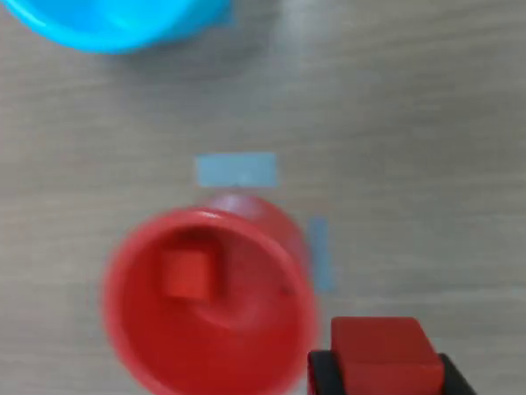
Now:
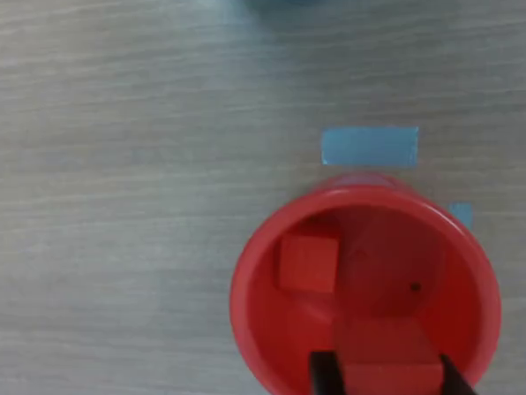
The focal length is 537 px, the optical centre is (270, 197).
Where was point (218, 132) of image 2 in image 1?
[108, 162]
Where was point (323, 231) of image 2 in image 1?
[195, 246]
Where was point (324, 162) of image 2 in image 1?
[200, 184]
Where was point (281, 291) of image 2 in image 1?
[165, 298]
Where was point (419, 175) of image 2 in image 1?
[280, 193]
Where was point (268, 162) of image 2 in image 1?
[153, 186]
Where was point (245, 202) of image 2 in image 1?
[137, 222]
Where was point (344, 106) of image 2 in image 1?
[213, 137]
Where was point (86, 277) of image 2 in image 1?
[1, 292]
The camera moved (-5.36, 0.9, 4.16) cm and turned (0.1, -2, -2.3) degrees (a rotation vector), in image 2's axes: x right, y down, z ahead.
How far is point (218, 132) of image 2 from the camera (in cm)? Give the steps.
In image 1: (108, 162)
Lens distortion: small
With the camera's turn undone = (108, 162) rotated by (-0.1, 2, 2.3) degrees = (130, 157)
Disparity in x = 130 − 218 = -88 px
Pixels from centre = 130 − 270 = -140 px
Depth = (focal length × move right − pixels from centre × move ahead) ÷ disparity = (537 × (-5.36) − (-140) × 4.16) ÷ (-88) = (-2878.32 − (-582.4)) ÷ (-88) = -2295.92 ÷ (-88) = 26.1 cm
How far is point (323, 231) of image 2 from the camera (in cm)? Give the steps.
In image 1: (195, 246)
Lens distortion: small
With the camera's turn undone = (195, 246) rotated by (-0.1, 2, 2.3) degrees = (212, 244)
Disparity in x = 212 − 323 = -111 px
Pixels from centre = 212 − 270 = -58 px
Depth = (focal length × move right − pixels from centre × move ahead) ÷ disparity = (537 × (-5.36) − (-58) × 4.16) ÷ (-111) = (-2878.32 − (-241.28)) ÷ (-111) = -2637.04 ÷ (-111) = 23.8 cm
